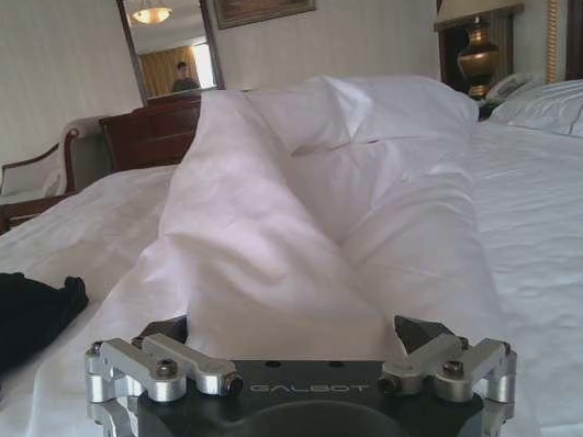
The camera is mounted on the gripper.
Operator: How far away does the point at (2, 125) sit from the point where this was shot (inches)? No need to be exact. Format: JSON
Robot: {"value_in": 144}
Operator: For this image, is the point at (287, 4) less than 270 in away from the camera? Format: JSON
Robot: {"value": true}
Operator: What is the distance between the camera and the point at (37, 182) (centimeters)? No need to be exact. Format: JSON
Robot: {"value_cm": 365}
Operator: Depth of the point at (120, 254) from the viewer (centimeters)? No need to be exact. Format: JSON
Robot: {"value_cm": 80}
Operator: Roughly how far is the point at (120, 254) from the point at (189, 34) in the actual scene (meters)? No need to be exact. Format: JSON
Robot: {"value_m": 3.11}
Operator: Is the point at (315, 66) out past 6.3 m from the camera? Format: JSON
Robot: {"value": false}
